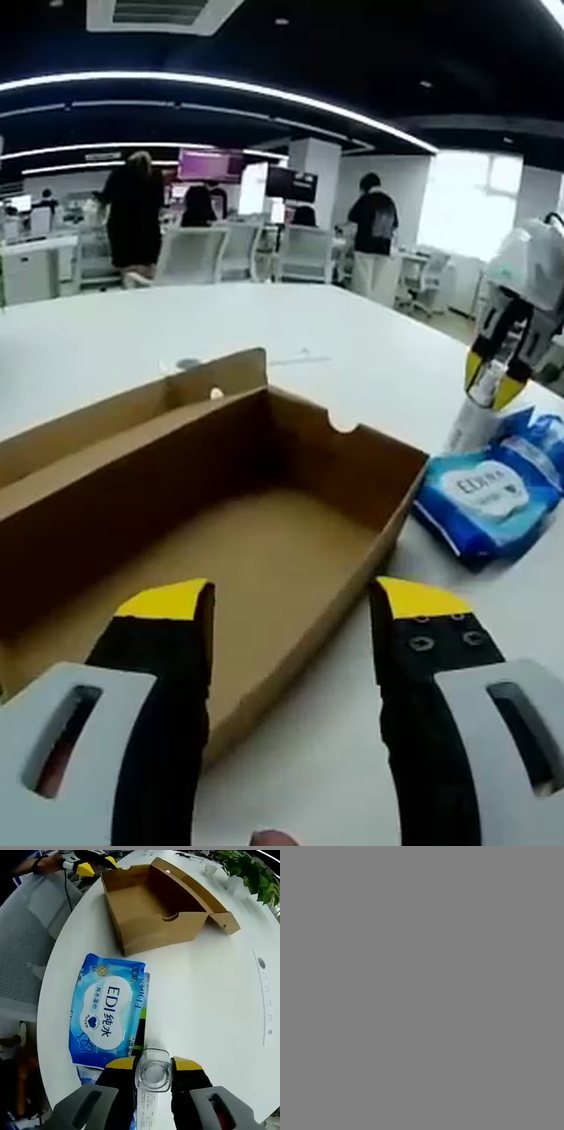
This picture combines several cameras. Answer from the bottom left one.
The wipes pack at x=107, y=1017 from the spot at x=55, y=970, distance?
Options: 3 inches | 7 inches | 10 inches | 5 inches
7 inches
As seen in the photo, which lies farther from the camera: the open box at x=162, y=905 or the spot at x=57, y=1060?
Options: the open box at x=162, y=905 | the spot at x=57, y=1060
the open box at x=162, y=905
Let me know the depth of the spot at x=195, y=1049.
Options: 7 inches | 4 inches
7 inches
